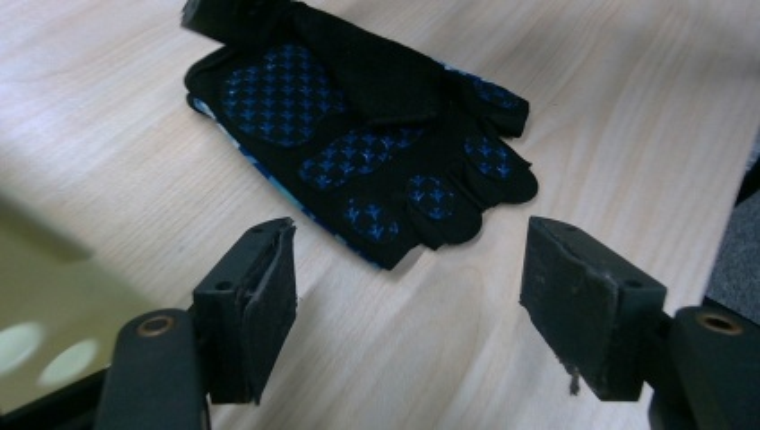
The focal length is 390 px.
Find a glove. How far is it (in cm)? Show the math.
Position in the image: (364, 126)
Edges: (190, 70), (500, 202)
Size in the image = √((500 - 190)² + (202 - 70)²) = 337 px
Actual size ≈ 12.4 cm
Distance = focal length · actual size / size in the image = 390 · 12.4 / 337 = 14.4 cm
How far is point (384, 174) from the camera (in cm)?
12.9
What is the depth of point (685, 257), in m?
0.129
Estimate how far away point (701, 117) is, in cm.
16.0
